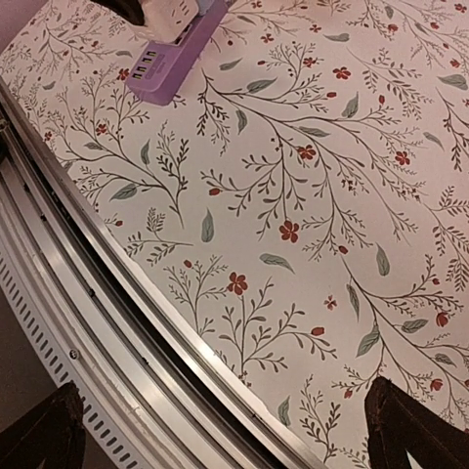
Question: Which gripper side, left or right, should face away from the purple power strip @ <156, 77> for a sideways push, as the camera sees it?
Answer: right

Question: If the arm jogs its gripper a bit to the right in the camera image, does that move it toward or away from the purple power strip @ <156, 77>?
Answer: away from

Question: Would a person facing the camera need to reach to their right to get the floral table cover @ <307, 200>?
Answer: no

